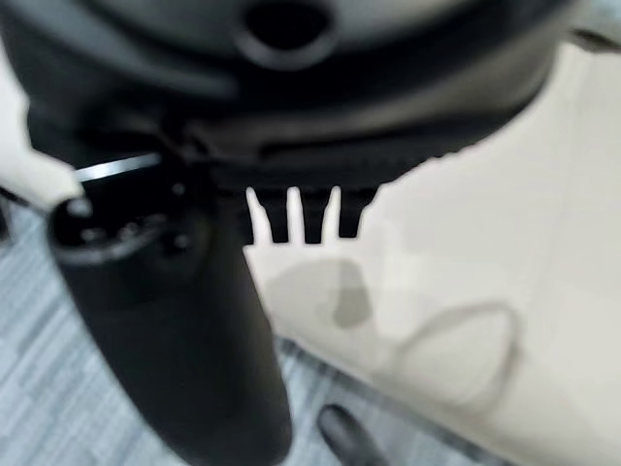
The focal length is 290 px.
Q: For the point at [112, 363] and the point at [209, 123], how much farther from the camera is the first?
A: 2.1 centimeters
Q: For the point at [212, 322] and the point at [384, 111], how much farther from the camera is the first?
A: 2.4 centimeters
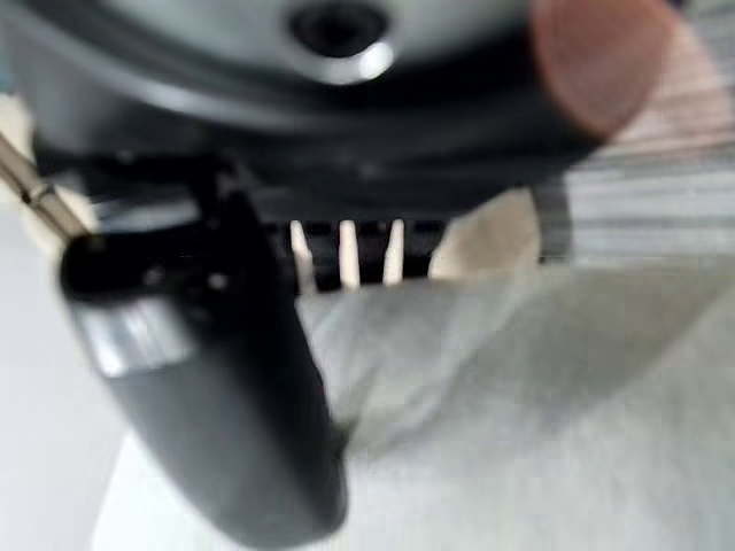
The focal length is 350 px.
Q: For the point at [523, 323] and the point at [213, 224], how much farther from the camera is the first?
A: 4.6 centimeters
